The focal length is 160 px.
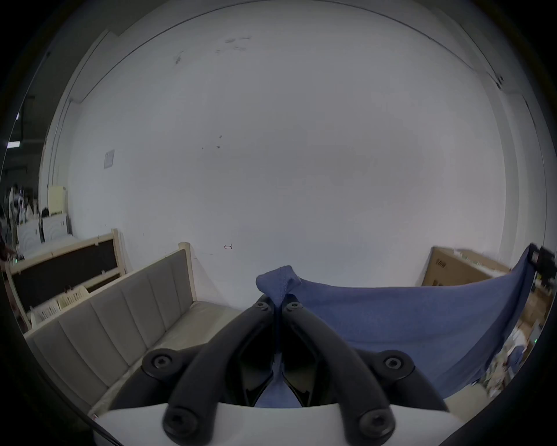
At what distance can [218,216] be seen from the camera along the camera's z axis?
82.9 cm

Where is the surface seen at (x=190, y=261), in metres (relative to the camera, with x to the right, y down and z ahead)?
(-0.546, 0.236, 0.904)

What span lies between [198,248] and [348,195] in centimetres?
85.3

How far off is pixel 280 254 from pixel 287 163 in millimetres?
446

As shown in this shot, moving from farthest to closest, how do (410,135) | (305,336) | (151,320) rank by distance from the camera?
(410,135) > (151,320) > (305,336)

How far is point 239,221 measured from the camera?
81.7 centimetres

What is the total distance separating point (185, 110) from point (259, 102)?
484 millimetres

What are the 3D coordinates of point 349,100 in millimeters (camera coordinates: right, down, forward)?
(361, -630, 642)

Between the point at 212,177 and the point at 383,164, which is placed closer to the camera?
the point at 383,164

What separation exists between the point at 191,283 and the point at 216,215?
0.503 m

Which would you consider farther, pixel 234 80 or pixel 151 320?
pixel 234 80

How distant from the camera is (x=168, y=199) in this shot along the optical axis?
85.5 centimetres

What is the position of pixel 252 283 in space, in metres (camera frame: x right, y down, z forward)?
(-0.149, 0.335, 0.868)

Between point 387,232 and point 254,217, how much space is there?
2.247 ft

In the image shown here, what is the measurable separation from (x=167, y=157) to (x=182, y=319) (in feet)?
3.190

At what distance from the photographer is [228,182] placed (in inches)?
31.16

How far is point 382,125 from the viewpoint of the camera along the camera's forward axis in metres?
0.640

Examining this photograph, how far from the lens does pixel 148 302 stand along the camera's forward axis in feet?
1.814

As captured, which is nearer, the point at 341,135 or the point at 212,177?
the point at 341,135

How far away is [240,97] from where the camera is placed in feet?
2.319

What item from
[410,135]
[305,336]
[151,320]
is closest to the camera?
[305,336]

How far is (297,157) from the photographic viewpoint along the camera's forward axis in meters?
0.730

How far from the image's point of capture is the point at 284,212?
782 millimetres
